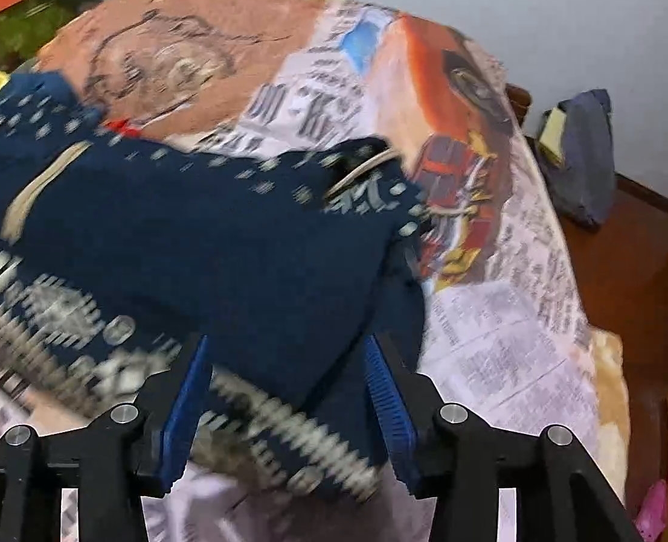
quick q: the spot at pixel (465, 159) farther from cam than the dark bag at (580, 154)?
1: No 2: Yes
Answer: 1
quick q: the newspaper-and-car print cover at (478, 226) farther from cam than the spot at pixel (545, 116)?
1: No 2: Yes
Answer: 1
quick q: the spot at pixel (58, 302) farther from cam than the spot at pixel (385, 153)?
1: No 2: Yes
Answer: 1
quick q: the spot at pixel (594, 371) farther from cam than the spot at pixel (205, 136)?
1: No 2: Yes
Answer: 1
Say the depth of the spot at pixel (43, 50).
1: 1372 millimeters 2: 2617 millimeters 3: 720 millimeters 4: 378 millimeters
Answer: 4
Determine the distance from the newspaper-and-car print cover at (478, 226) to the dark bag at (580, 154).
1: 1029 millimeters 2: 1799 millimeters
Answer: 1
